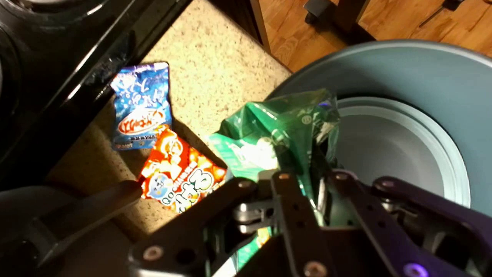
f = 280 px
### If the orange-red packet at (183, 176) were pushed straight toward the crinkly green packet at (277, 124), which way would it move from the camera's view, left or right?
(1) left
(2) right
(2) right

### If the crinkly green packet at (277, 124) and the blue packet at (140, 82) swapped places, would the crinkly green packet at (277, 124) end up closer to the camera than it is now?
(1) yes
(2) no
(2) no

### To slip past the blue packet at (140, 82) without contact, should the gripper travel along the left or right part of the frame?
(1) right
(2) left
(1) right

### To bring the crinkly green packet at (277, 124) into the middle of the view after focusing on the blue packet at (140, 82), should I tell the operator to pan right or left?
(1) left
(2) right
(2) right

